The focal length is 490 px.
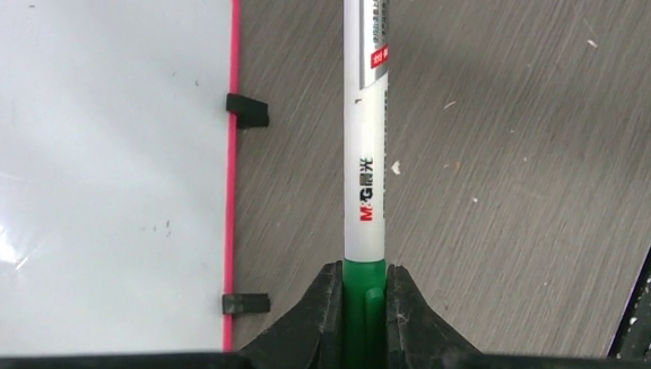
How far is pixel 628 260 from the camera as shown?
12.94 inches

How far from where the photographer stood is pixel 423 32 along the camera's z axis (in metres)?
0.394

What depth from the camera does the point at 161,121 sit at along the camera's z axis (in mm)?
328

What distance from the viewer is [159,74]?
0.333 m

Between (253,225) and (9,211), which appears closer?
(9,211)

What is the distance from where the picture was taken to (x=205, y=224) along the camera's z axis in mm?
335

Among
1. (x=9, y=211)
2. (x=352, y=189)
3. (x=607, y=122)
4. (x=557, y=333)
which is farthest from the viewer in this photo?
(x=607, y=122)

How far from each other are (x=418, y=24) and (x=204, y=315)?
0.898 feet

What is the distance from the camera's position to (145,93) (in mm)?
324

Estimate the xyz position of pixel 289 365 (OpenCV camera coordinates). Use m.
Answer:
(-0.005, 0.028, 0.075)

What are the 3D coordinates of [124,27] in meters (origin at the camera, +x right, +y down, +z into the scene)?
(-0.124, -0.097, 0.323)

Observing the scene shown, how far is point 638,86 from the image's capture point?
361 mm

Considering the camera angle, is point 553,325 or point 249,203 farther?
point 249,203

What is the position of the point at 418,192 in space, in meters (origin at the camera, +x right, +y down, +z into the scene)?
(0.070, 0.007, 0.361)

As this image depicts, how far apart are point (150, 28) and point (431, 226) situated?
232 mm

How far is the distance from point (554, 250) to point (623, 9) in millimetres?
206

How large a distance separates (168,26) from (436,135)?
0.203 metres

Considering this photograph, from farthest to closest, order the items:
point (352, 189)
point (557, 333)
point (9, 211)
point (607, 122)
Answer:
1. point (607, 122)
2. point (557, 333)
3. point (9, 211)
4. point (352, 189)

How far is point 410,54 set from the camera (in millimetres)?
390

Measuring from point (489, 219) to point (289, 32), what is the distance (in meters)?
0.217

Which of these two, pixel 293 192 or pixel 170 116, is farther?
pixel 293 192

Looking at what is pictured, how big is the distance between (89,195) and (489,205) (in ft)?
0.862

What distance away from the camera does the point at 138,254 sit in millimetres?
302
